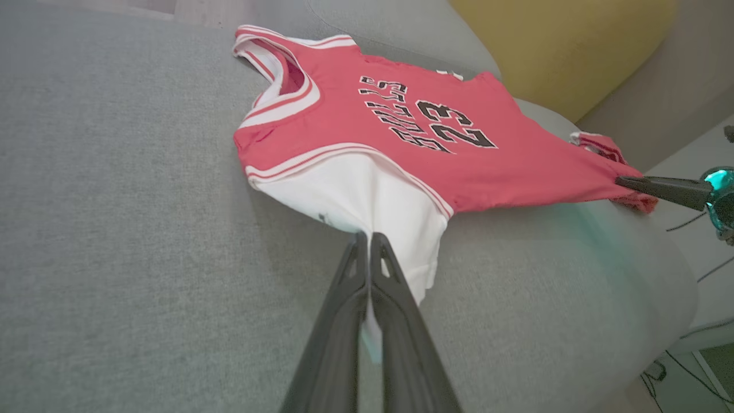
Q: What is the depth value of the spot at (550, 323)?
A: Close to 9.8 inches.
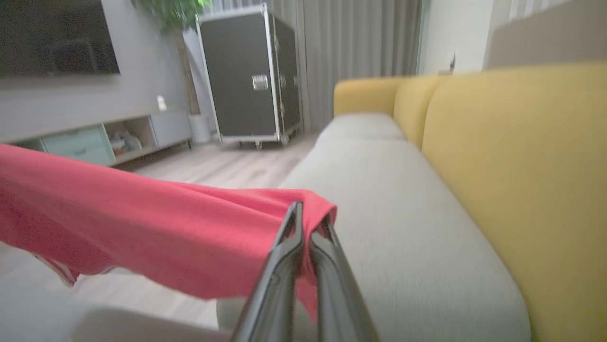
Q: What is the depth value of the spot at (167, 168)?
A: Close to 86.7 inches.
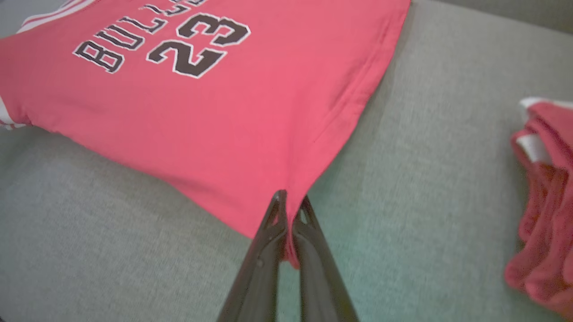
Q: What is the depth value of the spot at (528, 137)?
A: Close to 5.5 inches.
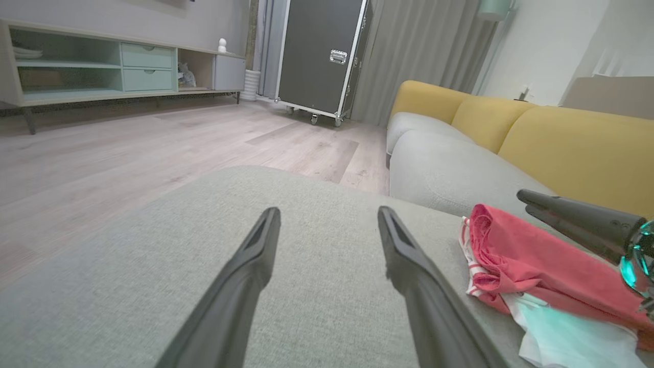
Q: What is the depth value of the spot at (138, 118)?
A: Close to 66.8 inches.
